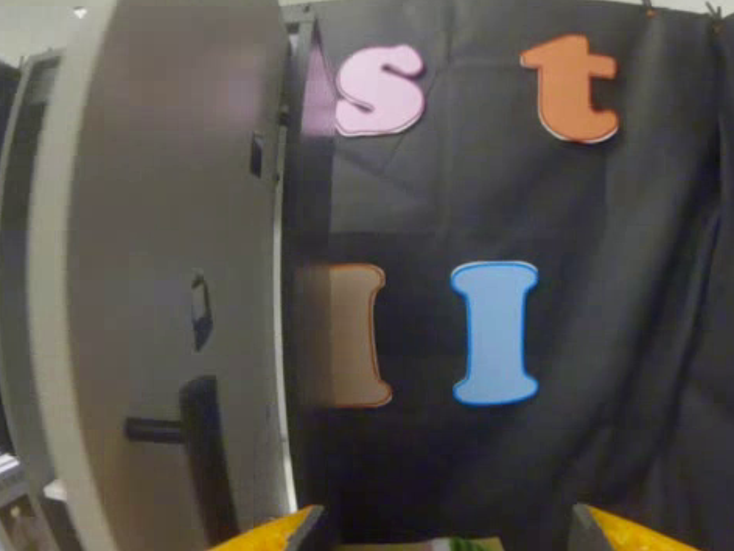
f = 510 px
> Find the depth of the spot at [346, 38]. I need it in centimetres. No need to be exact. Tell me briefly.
The estimated depth of the spot at [346, 38] from the camera is 98 cm.
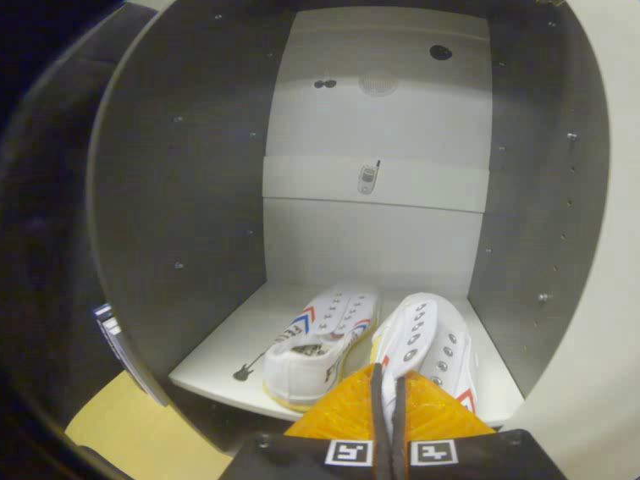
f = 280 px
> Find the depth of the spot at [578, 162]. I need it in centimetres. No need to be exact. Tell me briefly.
The estimated depth of the spot at [578, 162] from the camera is 13 cm.
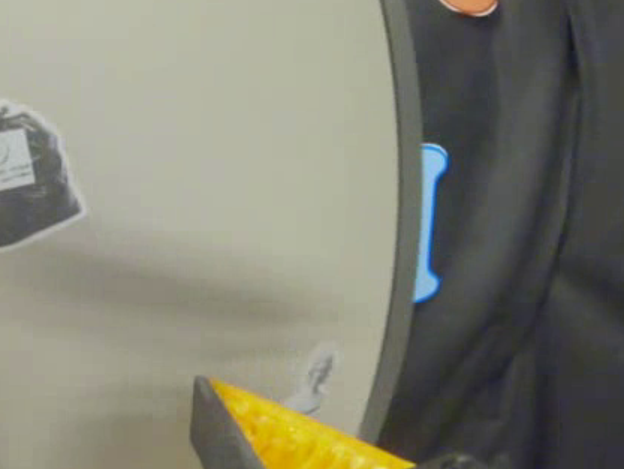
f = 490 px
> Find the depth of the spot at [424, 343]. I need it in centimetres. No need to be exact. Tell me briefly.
The estimated depth of the spot at [424, 343] from the camera is 91 cm.
